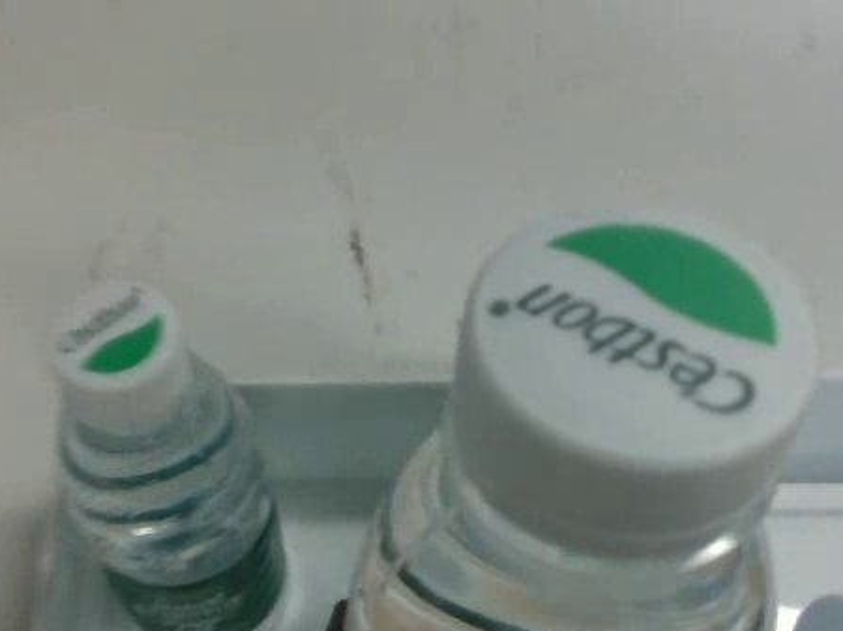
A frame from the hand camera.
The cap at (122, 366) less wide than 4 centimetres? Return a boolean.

true

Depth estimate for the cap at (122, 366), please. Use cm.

Around 26.0 centimetres.

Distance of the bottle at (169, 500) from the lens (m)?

The bottle at (169, 500) sits about 0.302 metres away.

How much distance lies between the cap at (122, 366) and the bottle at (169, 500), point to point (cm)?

Close to 5.3 centimetres.

